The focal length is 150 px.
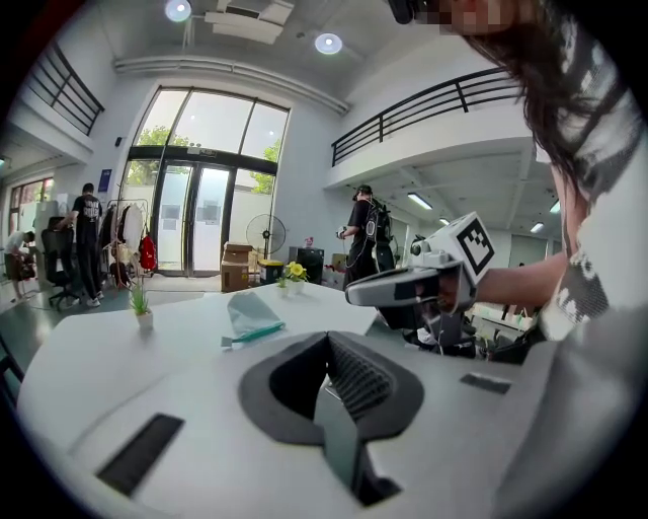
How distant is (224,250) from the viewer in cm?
268.0

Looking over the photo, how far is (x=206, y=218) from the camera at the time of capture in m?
2.693

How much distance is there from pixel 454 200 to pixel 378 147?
2.750 meters

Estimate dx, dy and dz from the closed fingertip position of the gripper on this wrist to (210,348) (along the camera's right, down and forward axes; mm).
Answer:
(-288, 170, 177)

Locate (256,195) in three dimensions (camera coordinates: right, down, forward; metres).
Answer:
(-1.553, -1.415, 3.168)

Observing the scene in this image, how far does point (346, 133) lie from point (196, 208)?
387.9 cm

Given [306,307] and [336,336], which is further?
[306,307]

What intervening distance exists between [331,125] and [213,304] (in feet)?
15.826

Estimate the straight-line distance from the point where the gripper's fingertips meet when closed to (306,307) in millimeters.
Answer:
523

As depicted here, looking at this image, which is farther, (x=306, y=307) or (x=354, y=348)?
(x=306, y=307)

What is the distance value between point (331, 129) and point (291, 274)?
4483 mm

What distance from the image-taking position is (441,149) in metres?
1.431

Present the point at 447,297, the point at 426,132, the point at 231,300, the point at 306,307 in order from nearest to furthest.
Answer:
the point at 447,297
the point at 231,300
the point at 306,307
the point at 426,132

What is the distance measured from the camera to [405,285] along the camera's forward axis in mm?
150

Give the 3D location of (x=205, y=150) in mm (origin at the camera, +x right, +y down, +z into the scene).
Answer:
(-2515, -2242, 2308)

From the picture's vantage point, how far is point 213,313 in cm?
44.0

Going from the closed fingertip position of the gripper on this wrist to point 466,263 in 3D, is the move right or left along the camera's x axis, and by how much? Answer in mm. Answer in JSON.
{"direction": "right", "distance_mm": 141}

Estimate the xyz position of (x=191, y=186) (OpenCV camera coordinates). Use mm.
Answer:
(-2736, -1465, 2372)

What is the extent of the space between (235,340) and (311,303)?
0.363 metres

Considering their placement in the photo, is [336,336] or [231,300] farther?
[231,300]

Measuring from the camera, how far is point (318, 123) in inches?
127.23

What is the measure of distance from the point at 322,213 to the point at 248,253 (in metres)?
1.978

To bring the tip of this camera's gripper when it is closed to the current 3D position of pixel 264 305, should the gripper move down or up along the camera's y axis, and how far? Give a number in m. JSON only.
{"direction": "down", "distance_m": 0.113}

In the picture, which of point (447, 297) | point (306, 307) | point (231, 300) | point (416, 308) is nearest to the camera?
point (447, 297)

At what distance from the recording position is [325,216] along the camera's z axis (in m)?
3.753

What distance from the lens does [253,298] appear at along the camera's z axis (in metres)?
0.483

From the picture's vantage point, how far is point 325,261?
3.873 m
